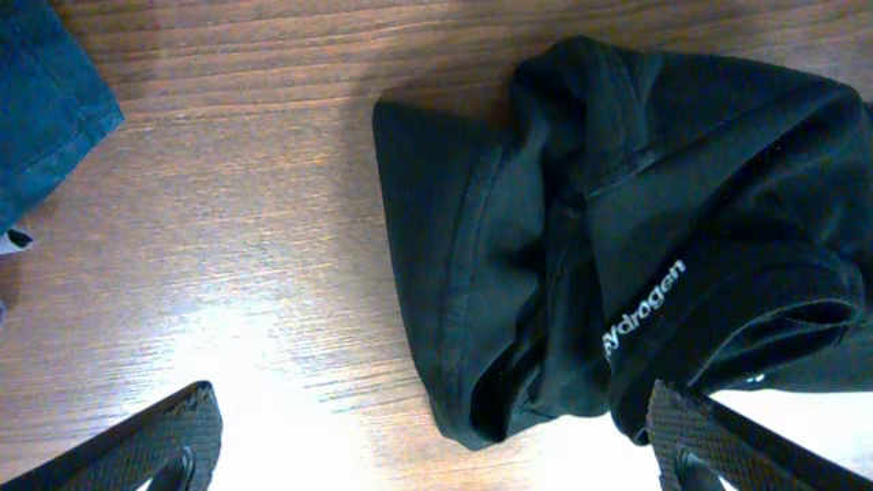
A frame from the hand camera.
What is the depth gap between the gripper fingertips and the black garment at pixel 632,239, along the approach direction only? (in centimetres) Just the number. 8.4
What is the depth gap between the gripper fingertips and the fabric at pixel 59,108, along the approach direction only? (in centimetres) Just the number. 8.4
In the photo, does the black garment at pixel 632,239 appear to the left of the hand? No.
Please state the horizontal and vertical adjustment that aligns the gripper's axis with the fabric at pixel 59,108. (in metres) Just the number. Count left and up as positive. [+0.128, +0.049]
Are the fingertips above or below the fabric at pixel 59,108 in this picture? Below.
